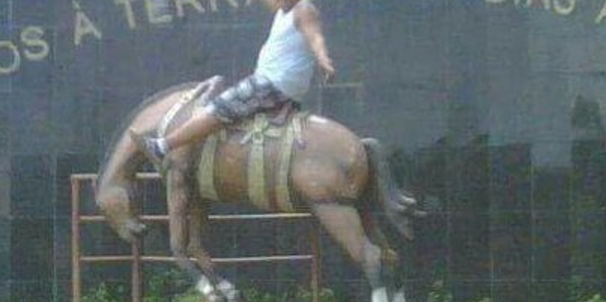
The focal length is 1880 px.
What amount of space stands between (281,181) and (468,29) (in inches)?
122

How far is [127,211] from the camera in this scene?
12440mm

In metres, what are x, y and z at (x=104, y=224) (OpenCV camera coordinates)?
(-1.55, 0.58, 14.72)

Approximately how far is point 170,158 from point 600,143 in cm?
346

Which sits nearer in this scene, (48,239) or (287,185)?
(287,185)

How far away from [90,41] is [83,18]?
0.19 metres

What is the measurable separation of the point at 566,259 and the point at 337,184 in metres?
2.78

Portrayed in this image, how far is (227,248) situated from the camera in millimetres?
14754

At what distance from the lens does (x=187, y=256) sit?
1231 centimetres

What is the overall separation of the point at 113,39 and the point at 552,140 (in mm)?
3536

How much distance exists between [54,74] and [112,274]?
164 cm

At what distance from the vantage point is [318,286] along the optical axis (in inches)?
544

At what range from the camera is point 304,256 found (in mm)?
14409

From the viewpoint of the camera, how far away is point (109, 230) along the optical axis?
1475cm

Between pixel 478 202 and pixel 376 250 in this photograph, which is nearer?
pixel 376 250

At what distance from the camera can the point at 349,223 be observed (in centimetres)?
1184

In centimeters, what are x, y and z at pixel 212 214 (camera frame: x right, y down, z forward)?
(-70, 49, 1466)

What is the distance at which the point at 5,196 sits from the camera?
48.2 feet

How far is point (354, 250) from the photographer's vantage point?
11.9m

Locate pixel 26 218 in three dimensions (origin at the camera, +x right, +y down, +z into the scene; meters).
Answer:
(-2.16, 0.53, 14.69)
